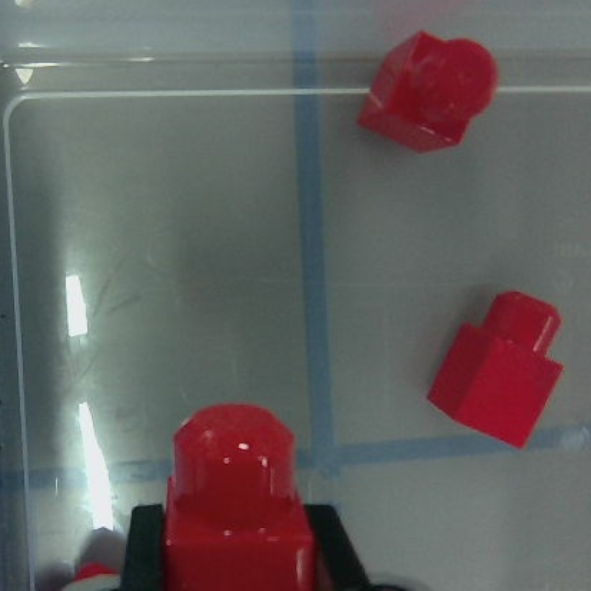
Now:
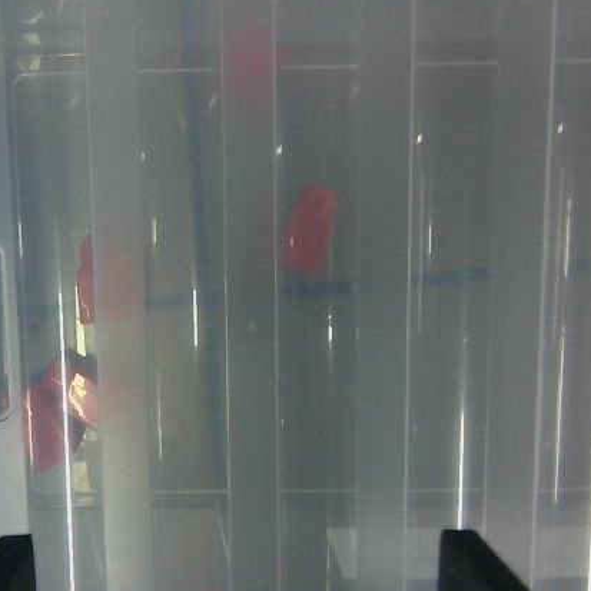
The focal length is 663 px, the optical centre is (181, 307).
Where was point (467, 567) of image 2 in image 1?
on the gripper
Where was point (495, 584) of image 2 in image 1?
on the gripper
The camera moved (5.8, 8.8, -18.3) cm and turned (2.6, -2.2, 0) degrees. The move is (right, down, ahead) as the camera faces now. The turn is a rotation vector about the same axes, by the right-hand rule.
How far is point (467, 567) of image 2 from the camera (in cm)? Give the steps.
Same point in image 1: it moves with the camera, so can't triangulate
Estimated depth ≈ 12.9 cm
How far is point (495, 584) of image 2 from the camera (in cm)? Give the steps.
Same point in image 1: it moves with the camera, so can't triangulate
Estimated depth ≈ 12.0 cm
